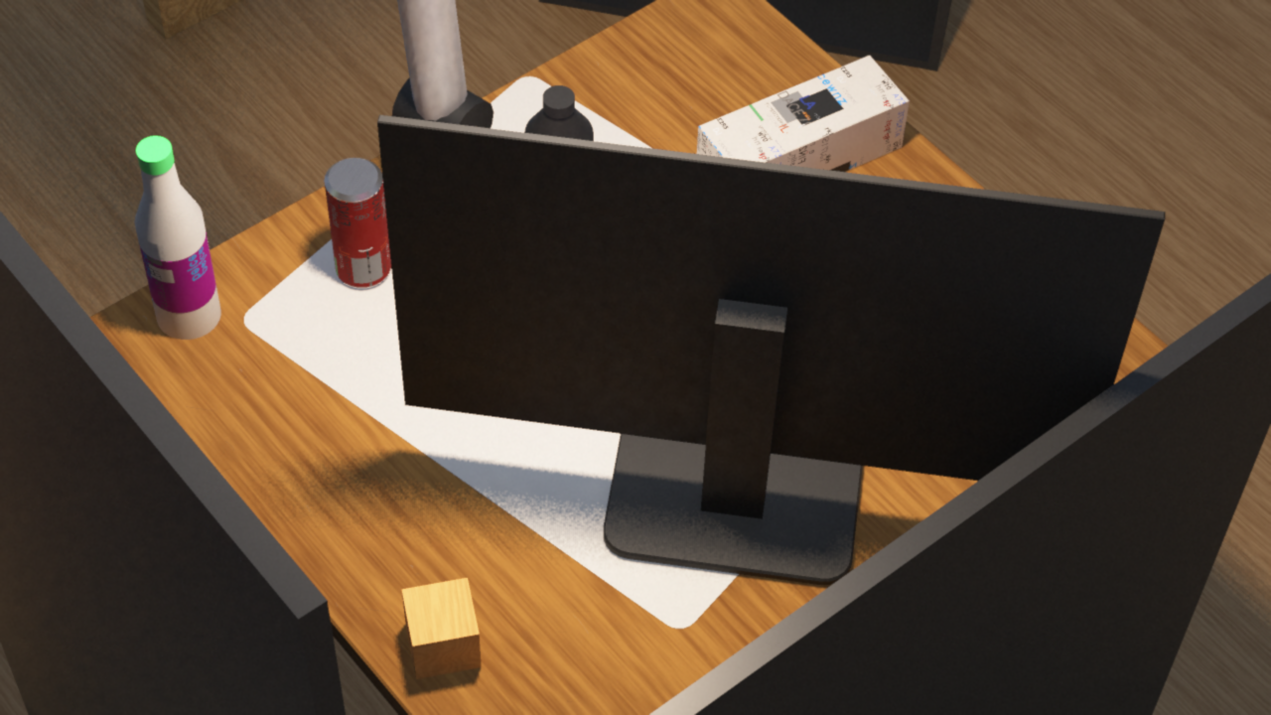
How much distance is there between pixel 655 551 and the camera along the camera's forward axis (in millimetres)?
2055

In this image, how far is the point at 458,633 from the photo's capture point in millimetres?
1950

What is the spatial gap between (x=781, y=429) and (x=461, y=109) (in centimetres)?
43.4

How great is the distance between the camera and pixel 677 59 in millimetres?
2427

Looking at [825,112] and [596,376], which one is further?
[825,112]

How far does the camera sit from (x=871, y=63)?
233.3cm

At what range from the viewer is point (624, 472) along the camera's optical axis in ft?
6.90

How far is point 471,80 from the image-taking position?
3538 millimetres

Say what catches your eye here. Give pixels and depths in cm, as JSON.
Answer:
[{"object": "can", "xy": [357, 222], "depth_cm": 215.5}, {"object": "bottle", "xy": [174, 247], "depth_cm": 209.1}]

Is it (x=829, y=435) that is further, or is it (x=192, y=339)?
(x=192, y=339)

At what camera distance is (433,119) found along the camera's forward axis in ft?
7.12

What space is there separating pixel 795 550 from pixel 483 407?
11.81 inches

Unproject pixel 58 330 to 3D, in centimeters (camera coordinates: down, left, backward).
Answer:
(-1.7, 36.0, -147.0)

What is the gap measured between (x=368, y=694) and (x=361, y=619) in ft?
3.00

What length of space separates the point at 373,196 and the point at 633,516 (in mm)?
376

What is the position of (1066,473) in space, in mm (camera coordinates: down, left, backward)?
(92, -345, -1883)

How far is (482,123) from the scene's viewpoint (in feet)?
7.21

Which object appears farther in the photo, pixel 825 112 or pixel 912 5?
pixel 912 5
